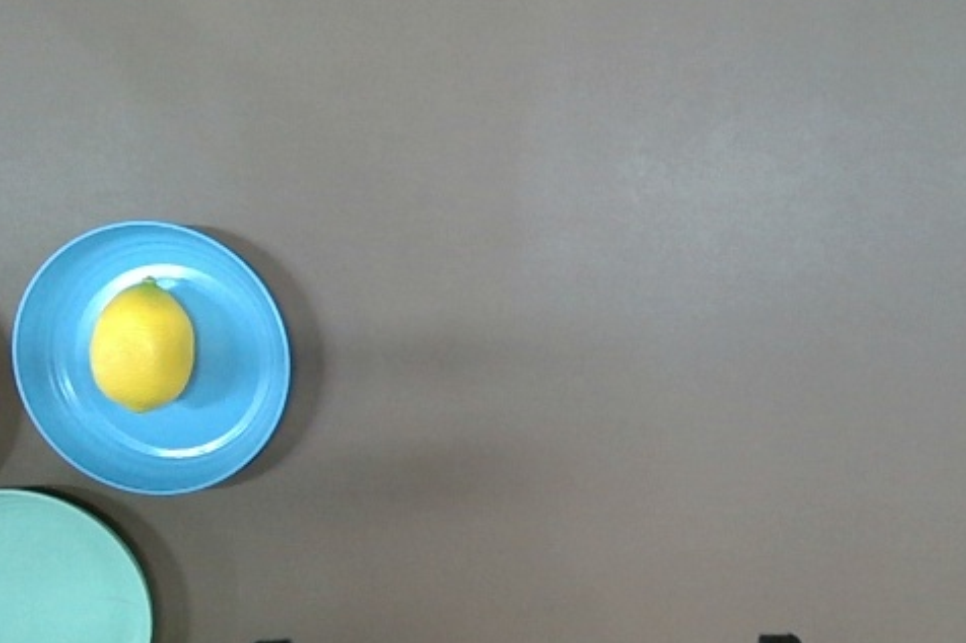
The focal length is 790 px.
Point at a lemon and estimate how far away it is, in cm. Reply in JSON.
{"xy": [141, 347], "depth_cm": 51.3}
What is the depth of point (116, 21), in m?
0.55
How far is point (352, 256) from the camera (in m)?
0.57
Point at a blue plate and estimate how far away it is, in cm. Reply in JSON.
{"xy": [181, 449], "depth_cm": 57.7}
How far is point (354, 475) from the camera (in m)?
0.59
